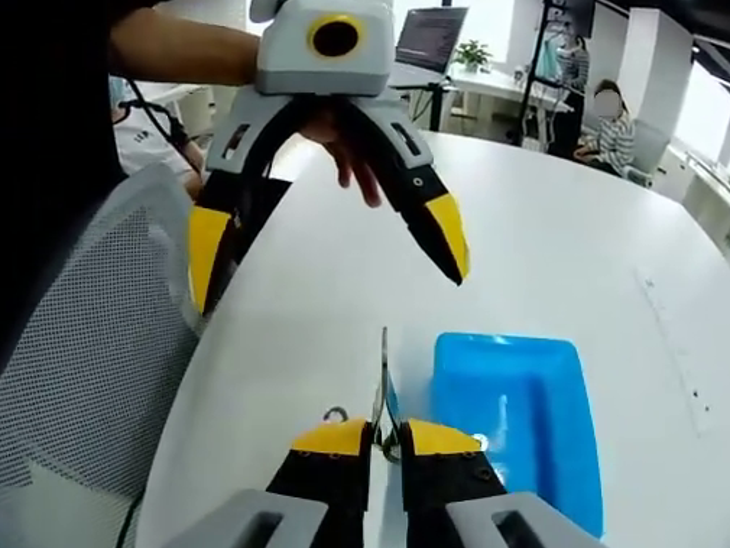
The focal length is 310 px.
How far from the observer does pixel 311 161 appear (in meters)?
0.56

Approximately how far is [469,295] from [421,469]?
0.27 meters

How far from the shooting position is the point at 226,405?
0.23 metres

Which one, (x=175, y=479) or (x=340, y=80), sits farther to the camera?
(x=175, y=479)

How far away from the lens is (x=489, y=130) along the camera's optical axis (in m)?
2.46

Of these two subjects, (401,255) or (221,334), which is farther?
(401,255)

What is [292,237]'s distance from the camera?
1.266ft

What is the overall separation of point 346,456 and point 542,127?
246.5cm

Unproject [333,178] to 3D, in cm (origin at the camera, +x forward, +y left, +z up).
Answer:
(50.3, 5.6, 16.2)

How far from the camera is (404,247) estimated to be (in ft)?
1.22

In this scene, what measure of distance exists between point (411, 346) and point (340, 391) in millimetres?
77

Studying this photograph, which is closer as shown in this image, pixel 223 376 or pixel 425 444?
pixel 425 444

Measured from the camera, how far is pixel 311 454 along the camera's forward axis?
78mm

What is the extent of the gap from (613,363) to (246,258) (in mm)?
449

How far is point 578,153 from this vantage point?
1.75m

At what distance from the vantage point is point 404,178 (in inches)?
6.44

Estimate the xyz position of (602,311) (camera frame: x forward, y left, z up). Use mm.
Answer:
(296, -295, -45)

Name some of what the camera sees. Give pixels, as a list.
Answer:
- tweezers (383, 379)
